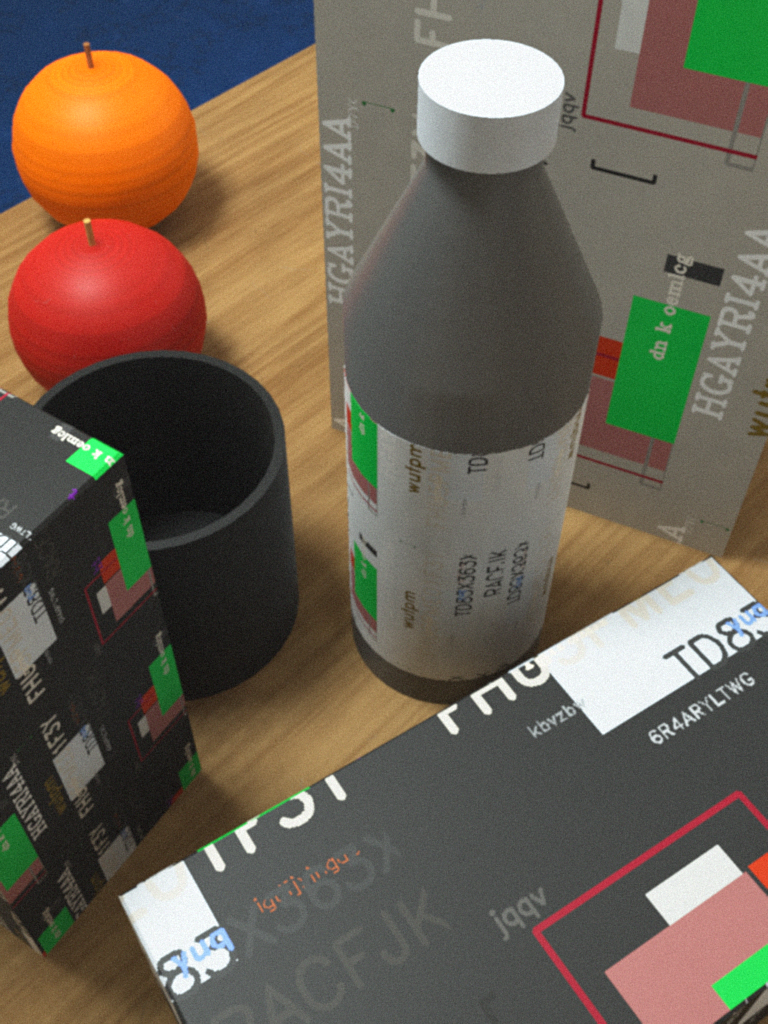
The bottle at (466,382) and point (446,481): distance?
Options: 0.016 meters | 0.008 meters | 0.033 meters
0.033 meters
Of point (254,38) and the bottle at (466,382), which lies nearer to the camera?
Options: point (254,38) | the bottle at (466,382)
the bottle at (466,382)
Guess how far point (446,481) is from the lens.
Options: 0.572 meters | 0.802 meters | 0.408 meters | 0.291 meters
0.291 meters
